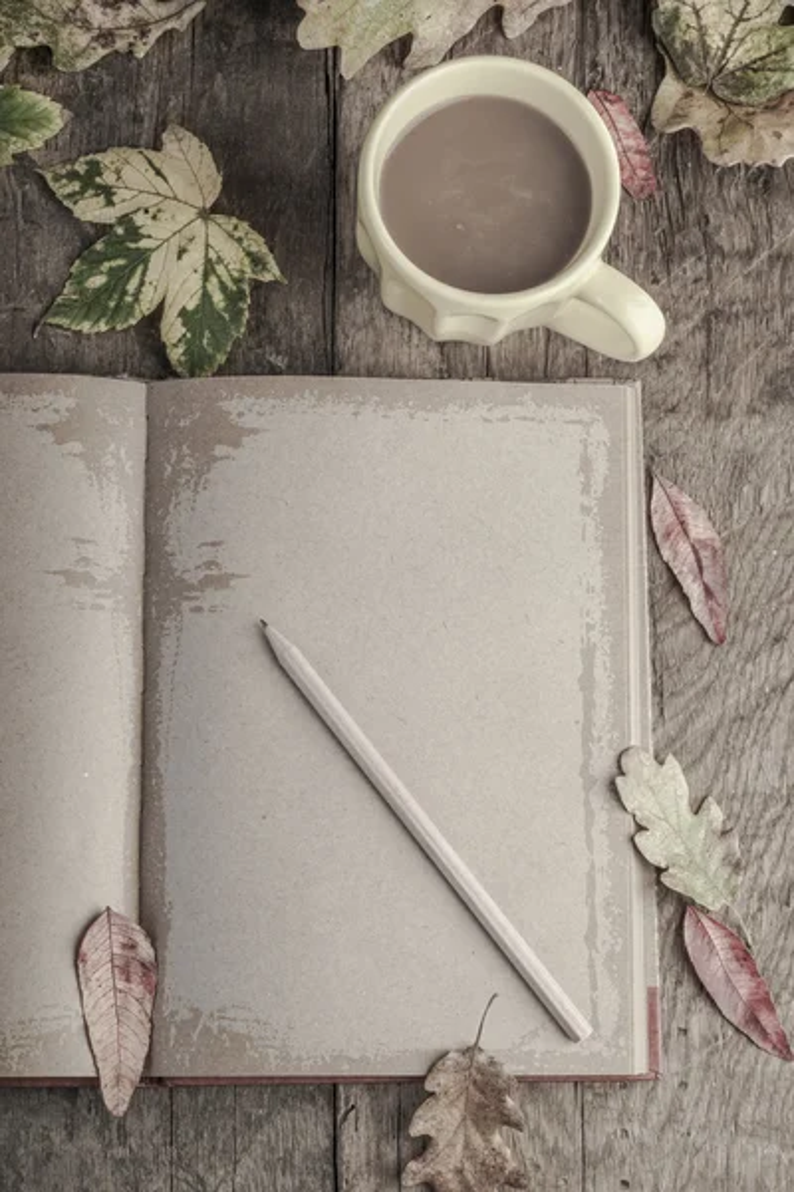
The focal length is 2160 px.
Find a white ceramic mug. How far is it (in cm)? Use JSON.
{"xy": [556, 298], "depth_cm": 69.3}
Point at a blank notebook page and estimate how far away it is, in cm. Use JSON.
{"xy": [439, 682], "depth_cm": 72.4}
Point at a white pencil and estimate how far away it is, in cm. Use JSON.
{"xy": [427, 837], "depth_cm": 71.3}
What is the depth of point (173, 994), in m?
0.708
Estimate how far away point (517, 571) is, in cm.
72.9
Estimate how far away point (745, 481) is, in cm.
75.1
